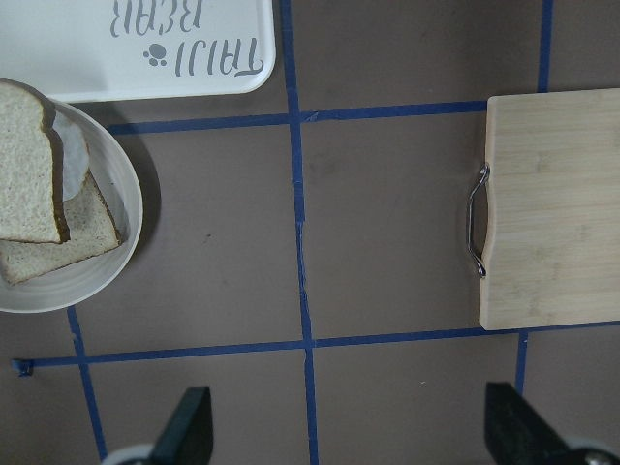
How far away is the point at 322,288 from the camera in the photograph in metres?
0.47

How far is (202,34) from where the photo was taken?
402 mm

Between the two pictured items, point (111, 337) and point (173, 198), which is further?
point (111, 337)

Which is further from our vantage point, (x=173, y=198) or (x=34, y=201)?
(x=173, y=198)

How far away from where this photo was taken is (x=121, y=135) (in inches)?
16.76

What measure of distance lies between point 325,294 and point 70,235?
255mm

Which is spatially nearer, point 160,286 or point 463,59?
point 463,59

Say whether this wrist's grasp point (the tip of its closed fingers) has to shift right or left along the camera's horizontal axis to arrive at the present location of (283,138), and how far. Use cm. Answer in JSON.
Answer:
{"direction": "left", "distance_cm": 3.9}

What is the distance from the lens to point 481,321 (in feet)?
1.57

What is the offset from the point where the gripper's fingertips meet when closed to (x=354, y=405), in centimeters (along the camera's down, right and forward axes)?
(13.9, 3.6, 35.1)

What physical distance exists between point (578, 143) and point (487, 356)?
0.792ft

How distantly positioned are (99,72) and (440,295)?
0.40 metres

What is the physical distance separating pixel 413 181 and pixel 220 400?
318 millimetres

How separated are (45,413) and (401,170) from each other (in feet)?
1.55

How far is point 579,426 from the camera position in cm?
52.8

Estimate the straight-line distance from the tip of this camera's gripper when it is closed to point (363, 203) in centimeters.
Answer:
30.5

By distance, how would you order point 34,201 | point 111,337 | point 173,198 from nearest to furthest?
1. point 34,201
2. point 173,198
3. point 111,337

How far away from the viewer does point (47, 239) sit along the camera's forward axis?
37.2 centimetres

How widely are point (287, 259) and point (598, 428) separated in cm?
42.4

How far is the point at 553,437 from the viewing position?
0.11 meters

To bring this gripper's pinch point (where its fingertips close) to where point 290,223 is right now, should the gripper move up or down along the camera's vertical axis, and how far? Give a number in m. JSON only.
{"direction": "up", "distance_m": 0.067}

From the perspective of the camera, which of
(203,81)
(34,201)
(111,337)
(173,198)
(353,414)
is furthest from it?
(353,414)

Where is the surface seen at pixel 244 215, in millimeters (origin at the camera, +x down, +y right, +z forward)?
(-17, -67, 449)

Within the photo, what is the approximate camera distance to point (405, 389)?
50.8 centimetres

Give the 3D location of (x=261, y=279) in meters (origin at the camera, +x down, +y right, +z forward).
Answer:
(0.049, -0.053, 0.468)

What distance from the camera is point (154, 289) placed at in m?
0.47

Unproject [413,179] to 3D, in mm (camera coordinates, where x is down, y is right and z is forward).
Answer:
(-52, 100, 445)
